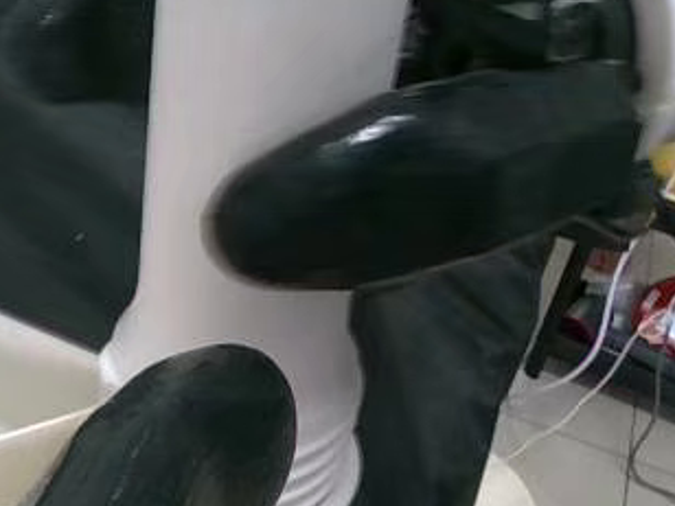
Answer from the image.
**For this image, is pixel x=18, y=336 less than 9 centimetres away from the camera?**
no

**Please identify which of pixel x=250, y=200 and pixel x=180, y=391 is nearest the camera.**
pixel x=180, y=391

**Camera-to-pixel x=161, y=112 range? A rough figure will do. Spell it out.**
fifteen centimetres

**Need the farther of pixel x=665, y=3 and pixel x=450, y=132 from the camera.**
pixel x=665, y=3

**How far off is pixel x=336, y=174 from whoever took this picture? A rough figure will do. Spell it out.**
twelve centimetres

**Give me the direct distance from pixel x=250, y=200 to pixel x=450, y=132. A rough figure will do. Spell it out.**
three centimetres

